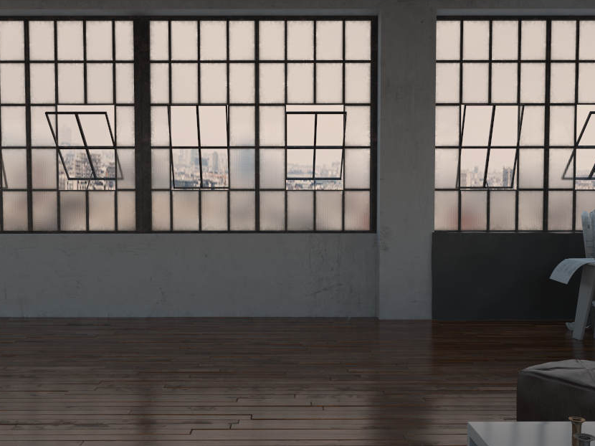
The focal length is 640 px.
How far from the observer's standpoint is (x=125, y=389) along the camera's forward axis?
3947mm

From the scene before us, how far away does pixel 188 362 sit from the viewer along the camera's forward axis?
4.67 m

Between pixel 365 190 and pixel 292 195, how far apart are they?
2.53ft

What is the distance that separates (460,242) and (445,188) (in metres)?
0.63

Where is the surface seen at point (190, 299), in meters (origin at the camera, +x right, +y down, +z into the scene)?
(-1.14, 0.81, 6.71)

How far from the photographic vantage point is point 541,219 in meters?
6.84

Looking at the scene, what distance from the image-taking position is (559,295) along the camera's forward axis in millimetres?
6579

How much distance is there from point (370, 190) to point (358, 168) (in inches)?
10.6

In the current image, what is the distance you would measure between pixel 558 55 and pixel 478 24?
35.6 inches

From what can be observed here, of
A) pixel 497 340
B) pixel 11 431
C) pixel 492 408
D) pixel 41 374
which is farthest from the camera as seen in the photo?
pixel 497 340

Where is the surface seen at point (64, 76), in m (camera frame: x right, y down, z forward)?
(-2.47, -1.55, 6.74)

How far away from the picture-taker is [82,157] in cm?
685

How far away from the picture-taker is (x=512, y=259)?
6.57 meters

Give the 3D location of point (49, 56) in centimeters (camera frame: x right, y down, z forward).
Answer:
(-262, -176, 673)

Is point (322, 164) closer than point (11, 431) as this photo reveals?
No

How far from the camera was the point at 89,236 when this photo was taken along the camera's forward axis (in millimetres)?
6688

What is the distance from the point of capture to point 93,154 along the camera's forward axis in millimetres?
6822

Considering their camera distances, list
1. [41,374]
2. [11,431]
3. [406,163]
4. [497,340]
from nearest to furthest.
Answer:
1. [11,431]
2. [41,374]
3. [497,340]
4. [406,163]

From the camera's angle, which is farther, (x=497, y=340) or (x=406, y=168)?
(x=406, y=168)

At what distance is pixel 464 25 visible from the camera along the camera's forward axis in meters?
6.79

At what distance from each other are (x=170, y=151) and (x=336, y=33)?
2.16 metres

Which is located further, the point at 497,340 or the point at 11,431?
the point at 497,340

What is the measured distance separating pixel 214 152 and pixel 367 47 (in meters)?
1.96
